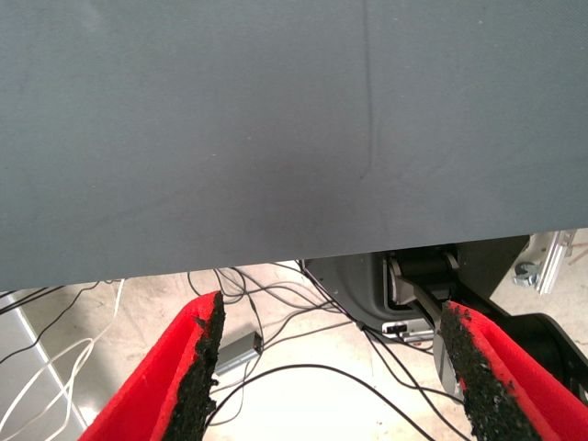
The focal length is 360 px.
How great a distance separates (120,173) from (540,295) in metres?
1.43

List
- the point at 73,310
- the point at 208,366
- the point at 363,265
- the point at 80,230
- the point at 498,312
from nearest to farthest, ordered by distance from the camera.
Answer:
the point at 208,366, the point at 80,230, the point at 498,312, the point at 363,265, the point at 73,310

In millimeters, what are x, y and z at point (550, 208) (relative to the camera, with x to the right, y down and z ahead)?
(207, -14, 293)

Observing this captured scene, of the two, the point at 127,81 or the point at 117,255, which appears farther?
the point at 117,255

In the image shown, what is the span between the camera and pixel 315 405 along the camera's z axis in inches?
56.97

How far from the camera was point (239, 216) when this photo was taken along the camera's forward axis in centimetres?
29.2

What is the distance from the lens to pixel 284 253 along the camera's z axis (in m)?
0.31

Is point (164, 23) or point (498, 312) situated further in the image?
point (498, 312)

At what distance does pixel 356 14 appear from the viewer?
0.744ft

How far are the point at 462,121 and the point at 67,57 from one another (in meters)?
0.28

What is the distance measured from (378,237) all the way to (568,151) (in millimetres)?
157

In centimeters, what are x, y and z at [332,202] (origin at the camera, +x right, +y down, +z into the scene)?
(2.6, -1.8, 28.7)

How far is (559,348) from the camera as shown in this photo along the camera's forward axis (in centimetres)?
49.9

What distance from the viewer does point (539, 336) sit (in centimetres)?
52.2

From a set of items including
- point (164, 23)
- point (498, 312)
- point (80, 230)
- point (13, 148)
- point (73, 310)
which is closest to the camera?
point (164, 23)

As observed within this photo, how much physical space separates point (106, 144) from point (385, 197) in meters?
0.22

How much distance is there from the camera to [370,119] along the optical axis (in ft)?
0.85

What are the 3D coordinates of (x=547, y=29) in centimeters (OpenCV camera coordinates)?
(16.2, -12.8, 23.3)

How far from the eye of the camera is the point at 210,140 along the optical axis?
26.3 cm

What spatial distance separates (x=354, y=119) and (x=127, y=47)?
16.1 centimetres

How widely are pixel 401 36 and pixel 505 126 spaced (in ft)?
0.34

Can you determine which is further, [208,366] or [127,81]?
[127,81]

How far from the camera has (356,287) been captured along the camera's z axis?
1060mm
